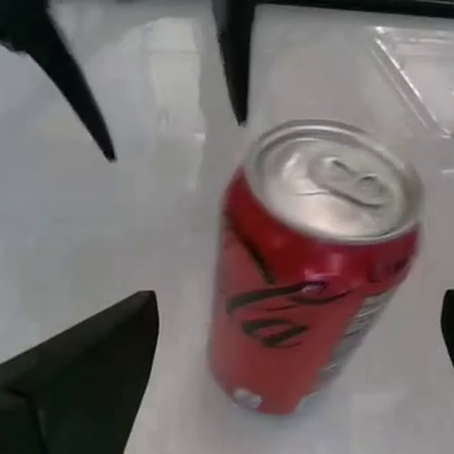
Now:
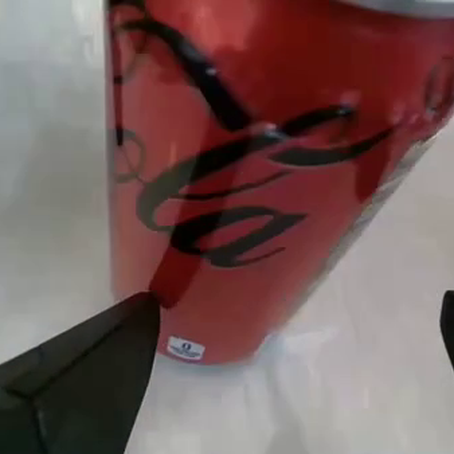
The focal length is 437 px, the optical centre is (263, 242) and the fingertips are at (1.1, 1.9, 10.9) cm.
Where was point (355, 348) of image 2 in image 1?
[383, 411]
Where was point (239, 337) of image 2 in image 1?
[283, 394]
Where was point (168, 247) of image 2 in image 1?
[240, 331]
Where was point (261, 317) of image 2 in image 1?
[295, 382]
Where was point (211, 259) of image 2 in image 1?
[262, 342]
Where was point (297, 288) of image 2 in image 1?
[316, 367]
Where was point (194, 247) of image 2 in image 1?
[252, 334]
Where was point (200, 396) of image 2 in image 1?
[261, 438]
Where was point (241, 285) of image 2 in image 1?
[280, 360]
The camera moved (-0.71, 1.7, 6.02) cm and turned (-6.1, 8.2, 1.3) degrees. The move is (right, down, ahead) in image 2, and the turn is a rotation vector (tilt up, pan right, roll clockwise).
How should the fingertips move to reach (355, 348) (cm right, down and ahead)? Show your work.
In image 1: (383, 411)
Lens distortion: small
Without the rotation = (383, 411) rotated by (6.1, -8.2, -1.3) degrees = (318, 354)
Parallax in x = 318 − 355 = -37 px
Pixels from centre = 318 − 263 = 55 px
Depth = (focal length × move right − pixels from centre × move ahead) ÷ parallax = (437 × (-0.71) − 55 × 6.02) ÷ (-37) = (-310.27 − 331.1) ÷ (-37) = -641.37 ÷ (-37) = 17.3 cm
Right of the camera = (x − centre x) × depth ÷ focal length = (355 − 263) × 17.3 ÷ 437 = 3.6 cm
Down from the camera = (y − centre y) × depth ÷ focal length = (348 − 242) × 17.3 ÷ 437 = 4.2 cm
Offset = (right, down, depth) − fingertips = (3.6, 4.2, 17.3) − (1.1, 1.9, 10.9) = (2.5, 2.3, 6.4) cm
Would the fingertips close on that exact spot? no
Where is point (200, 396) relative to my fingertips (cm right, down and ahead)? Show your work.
In image 1: (261, 438)
Lens distortion: small
Without the rotation = (261, 438) rotated by (6.1, -8.2, -1.3) degrees = (203, 387)
Parallax in y = 387 − 396 = -9 px, too small to triangulate
Depth ≈ 14.3 cm
Right of the camera = (x − centre x) × depth ÷ focal length = (200 − 263) × 14.3 ÷ 437 = -2.1 cm
Down from the camera = (y − centre y) × depth ÷ focal length = (396 − 242) × 14.3 ÷ 437 = 5.0 cm
Offset = (right, down, depth) − fingertips = (-2.1, 5.0, 14.3) − (1.1, 1.9, 10.9) = (-3.2, 3.1, 3.4) cm
Would the fingertips close on that exact spot? no
